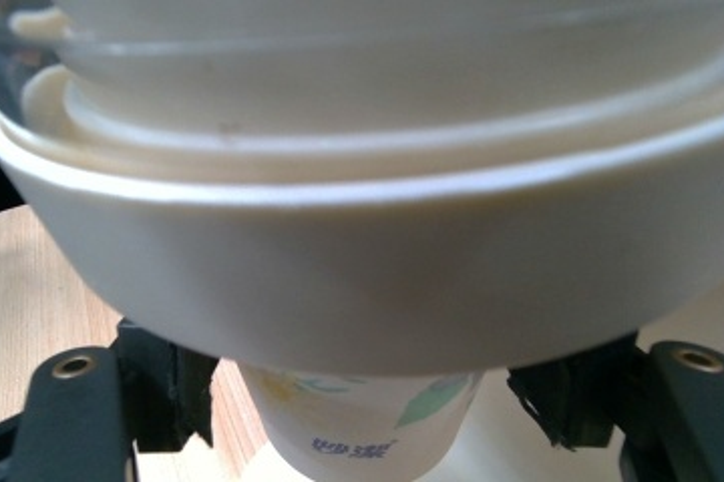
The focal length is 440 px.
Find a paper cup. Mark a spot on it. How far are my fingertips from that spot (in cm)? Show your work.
Where the fingertips would meet: pixel (353, 274), depth ≈ 11.2 cm
Paper cup: pixel (356, 426), depth ≈ 7.5 cm
Ahead = object depth - fingertip depth = 7.5 - 11.2 = -3.7 cm
Right of the fingertips ≈ -0.2 cm
Down from the fingertips ≈ 2.4 cm
Distance = √(ahead² + right² + down²) = √((-3.7)² + (-0.2)² + 2.4²) = 4.4 cm
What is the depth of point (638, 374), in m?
0.07
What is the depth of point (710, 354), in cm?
6.5
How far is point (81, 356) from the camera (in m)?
0.07
